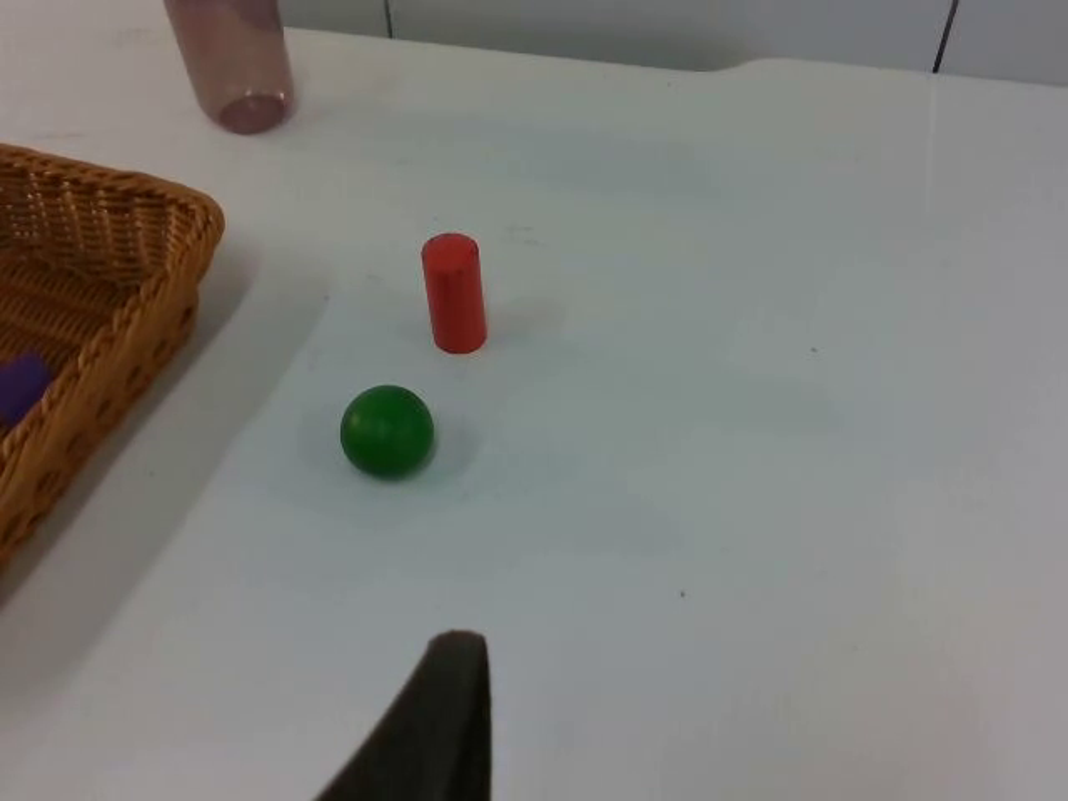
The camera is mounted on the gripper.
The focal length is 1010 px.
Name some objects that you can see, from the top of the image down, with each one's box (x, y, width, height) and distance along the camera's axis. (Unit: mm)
1. brown wicker basket: [0, 145, 224, 422], 583 mm
2. red cylinder: [422, 234, 65, 120], 506 mm
3. green ball: [340, 385, 94, 94], 470 mm

